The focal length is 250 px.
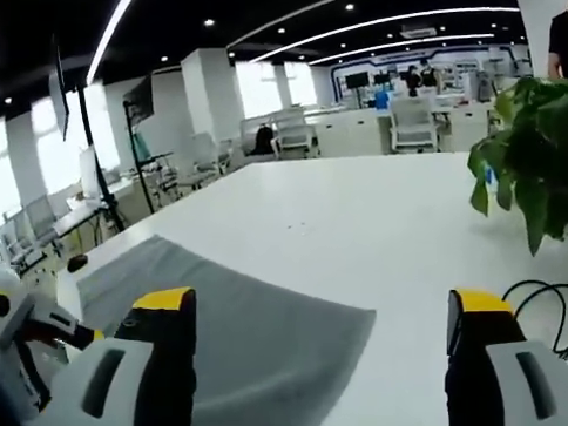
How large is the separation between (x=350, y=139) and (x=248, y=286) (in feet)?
8.52

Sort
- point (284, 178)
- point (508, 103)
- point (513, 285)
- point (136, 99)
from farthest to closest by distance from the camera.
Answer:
point (136, 99), point (284, 178), point (508, 103), point (513, 285)

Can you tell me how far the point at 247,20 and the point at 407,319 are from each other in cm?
481.7

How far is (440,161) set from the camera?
2.369 ft

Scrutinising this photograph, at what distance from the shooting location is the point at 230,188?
3.385 ft

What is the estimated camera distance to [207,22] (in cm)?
311.5

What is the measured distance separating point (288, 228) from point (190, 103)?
4.79 m

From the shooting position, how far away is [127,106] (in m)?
1.74

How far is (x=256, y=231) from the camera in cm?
61.5

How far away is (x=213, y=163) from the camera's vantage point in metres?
3.62

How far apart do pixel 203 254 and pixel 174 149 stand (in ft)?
15.92

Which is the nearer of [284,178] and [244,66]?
[284,178]

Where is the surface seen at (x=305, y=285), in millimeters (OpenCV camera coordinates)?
(33, 119, 394)

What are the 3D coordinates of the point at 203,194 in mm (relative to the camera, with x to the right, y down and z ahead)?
(-355, -75, 1054)

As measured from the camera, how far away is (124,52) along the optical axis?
2986 millimetres

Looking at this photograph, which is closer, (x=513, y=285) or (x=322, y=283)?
(x=513, y=285)

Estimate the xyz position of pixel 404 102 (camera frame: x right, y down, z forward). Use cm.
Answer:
(126.2, -115.5, 221.9)

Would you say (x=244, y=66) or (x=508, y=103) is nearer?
(x=508, y=103)

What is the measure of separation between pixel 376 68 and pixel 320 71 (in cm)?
144.5

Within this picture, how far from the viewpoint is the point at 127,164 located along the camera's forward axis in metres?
4.13

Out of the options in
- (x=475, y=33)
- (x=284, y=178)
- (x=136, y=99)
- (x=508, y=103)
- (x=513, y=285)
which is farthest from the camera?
(x=475, y=33)

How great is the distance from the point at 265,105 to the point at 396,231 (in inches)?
229.56

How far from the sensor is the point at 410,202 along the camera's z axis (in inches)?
21.30
